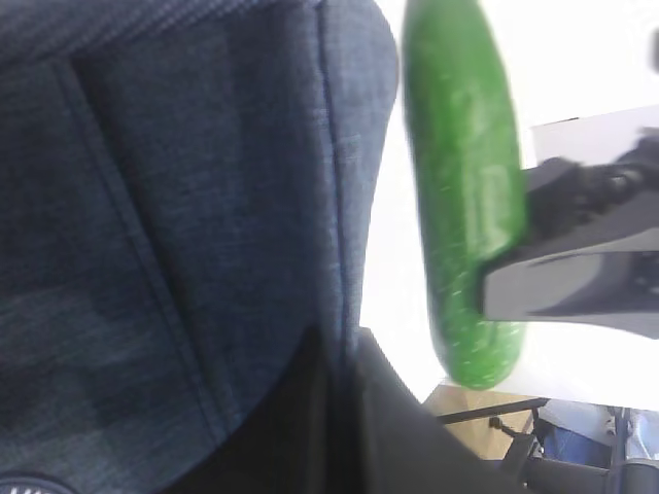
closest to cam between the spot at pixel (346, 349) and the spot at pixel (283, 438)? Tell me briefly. The closer one is the spot at pixel (283, 438).
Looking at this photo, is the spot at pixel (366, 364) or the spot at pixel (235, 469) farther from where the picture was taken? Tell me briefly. The spot at pixel (366, 364) is further away.
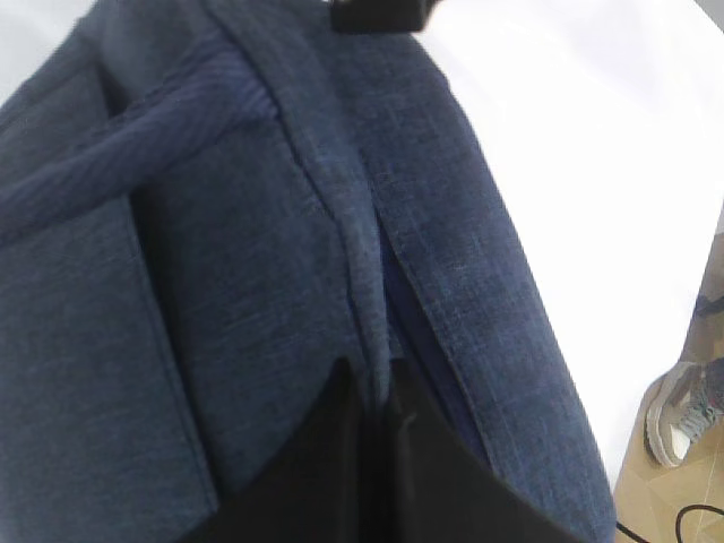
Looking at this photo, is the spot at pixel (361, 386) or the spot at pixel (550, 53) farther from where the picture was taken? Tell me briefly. The spot at pixel (550, 53) is further away.
